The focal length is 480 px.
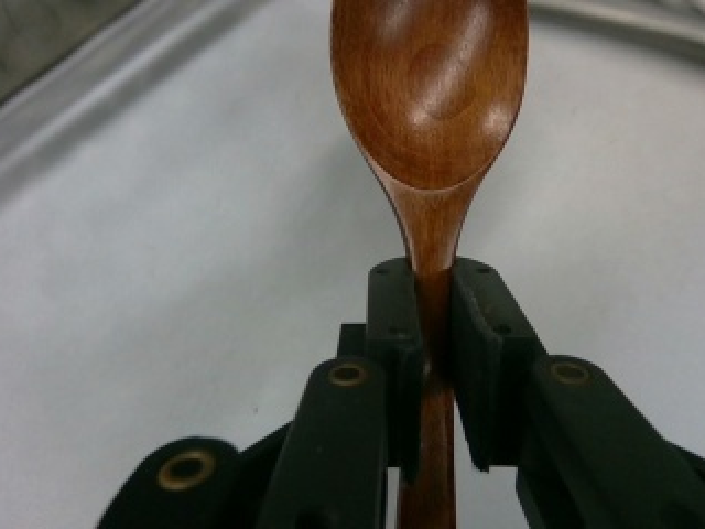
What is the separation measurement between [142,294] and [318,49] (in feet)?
0.299

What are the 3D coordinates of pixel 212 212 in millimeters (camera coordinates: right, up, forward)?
(-41, 15, 144)

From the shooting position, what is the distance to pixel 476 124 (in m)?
0.084

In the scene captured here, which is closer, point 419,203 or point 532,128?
point 419,203

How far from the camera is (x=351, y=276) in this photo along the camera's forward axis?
5.64 inches

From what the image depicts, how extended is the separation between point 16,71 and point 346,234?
10.1 centimetres

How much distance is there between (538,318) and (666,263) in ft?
0.155

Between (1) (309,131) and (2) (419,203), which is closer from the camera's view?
(2) (419,203)

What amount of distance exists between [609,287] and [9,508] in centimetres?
18.1

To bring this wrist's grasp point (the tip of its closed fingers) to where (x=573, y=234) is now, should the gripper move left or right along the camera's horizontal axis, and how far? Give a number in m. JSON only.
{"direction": "right", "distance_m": 0.052}

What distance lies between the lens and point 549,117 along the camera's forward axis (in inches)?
5.93

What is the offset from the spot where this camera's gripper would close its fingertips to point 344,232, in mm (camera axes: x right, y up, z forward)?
(-21, 17, 32)

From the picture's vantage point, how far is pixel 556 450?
0.058 metres

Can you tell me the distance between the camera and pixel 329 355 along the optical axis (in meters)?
0.140

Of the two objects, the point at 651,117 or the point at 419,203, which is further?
the point at 651,117

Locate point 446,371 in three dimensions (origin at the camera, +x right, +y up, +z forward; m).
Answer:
(0.018, -0.020, 0.088)

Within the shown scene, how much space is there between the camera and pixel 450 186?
0.084 meters

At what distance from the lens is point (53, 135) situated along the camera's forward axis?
146mm

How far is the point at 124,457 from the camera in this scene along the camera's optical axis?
0.446ft

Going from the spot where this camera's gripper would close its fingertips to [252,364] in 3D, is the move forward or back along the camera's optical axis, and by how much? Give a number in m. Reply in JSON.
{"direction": "forward", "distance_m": 0.027}

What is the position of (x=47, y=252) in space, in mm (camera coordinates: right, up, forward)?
(-86, 3, 142)

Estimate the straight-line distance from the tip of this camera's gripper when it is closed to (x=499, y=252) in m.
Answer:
0.044

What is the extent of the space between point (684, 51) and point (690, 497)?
163 mm

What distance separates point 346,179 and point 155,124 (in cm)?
5.9

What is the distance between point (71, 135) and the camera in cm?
14.6
